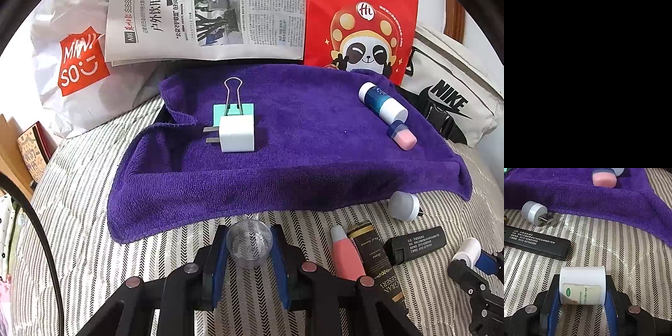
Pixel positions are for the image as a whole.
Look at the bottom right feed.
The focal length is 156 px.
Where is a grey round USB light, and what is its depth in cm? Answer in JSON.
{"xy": [535, 213], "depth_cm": 15.4}
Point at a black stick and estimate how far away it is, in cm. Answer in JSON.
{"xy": [538, 243], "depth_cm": 14.1}
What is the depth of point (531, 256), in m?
0.14
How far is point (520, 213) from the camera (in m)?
0.18
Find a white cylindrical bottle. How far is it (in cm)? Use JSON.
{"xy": [582, 285], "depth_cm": 9.7}
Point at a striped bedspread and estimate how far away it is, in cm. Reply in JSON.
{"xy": [667, 283], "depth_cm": 12.3}
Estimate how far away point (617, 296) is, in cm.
8.5
